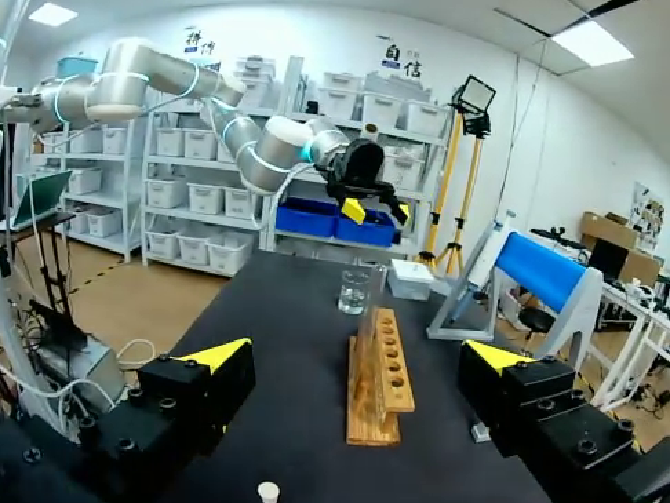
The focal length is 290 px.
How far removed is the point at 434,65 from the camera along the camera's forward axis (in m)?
2.137

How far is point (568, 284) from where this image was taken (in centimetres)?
27.7

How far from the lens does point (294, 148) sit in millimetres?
599

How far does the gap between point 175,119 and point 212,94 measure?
2162 mm

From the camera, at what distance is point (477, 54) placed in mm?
2065

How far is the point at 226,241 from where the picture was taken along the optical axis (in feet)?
7.548

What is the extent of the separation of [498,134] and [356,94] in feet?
4.778

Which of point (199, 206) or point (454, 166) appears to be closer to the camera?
point (199, 206)

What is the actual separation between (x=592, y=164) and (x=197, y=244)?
4.171 meters

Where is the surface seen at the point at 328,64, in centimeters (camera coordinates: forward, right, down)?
(218.5, -8.6, -164.7)

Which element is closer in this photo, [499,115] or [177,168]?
[499,115]

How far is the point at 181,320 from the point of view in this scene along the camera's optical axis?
5.495ft

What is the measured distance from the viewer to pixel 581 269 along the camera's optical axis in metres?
0.265

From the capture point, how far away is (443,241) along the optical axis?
2.576m

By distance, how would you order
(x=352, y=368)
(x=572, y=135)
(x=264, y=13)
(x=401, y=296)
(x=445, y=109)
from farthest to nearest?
(x=572, y=135) → (x=264, y=13) → (x=445, y=109) → (x=401, y=296) → (x=352, y=368)

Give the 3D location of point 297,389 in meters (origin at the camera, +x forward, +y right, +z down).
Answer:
(0.405, -0.060, 0.209)

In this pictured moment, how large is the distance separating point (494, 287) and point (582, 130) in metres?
3.272

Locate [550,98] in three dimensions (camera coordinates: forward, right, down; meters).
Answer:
(2.123, 2.252, -1.624)

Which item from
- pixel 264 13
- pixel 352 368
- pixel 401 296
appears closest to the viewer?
pixel 352 368

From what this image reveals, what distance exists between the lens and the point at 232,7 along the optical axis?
79.04 inches

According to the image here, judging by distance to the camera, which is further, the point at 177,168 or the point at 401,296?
the point at 177,168

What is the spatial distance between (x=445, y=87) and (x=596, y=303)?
258.2cm

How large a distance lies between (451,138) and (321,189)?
1224 mm
